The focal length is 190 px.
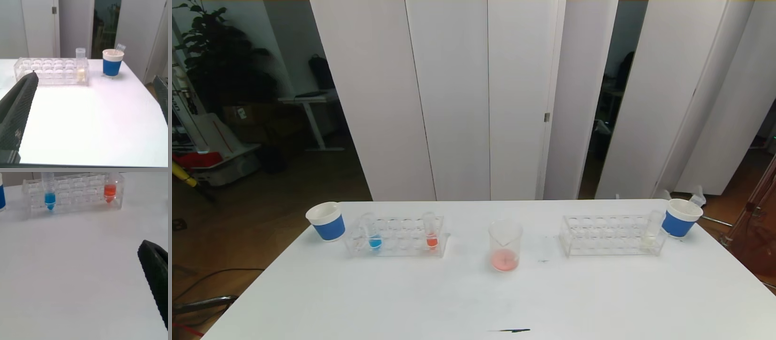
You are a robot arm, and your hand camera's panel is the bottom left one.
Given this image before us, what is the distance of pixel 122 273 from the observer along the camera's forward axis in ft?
1.112

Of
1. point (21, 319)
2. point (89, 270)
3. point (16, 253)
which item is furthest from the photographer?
point (16, 253)

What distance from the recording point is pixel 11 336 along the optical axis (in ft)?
0.818

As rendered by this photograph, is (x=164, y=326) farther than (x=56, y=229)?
No

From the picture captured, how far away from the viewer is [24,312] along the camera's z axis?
0.277 meters

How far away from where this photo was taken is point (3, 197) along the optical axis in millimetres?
498

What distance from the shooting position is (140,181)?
618 mm

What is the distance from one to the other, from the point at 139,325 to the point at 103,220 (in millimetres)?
254

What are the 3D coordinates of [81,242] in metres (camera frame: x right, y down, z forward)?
(-0.006, -0.027, 0.399)

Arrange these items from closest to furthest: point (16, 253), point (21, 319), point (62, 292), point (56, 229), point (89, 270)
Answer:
point (21, 319) → point (62, 292) → point (89, 270) → point (16, 253) → point (56, 229)

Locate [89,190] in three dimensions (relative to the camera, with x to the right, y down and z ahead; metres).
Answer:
(0.012, -0.154, 0.462)

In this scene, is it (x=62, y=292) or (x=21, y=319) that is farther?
(x=62, y=292)

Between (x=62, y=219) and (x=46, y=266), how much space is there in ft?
0.526

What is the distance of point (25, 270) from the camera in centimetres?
33.8

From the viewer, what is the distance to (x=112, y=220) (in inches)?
18.02

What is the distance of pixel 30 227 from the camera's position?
1.447 ft

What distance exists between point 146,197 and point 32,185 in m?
0.299

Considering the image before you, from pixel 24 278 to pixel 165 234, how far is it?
29.2 cm

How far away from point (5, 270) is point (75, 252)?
13.5cm

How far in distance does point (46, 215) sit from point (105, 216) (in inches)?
5.73

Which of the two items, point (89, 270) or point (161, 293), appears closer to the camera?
point (161, 293)

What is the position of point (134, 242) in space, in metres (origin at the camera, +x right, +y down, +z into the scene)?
(0.095, -0.026, 0.400)

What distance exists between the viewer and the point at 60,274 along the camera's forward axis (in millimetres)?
334
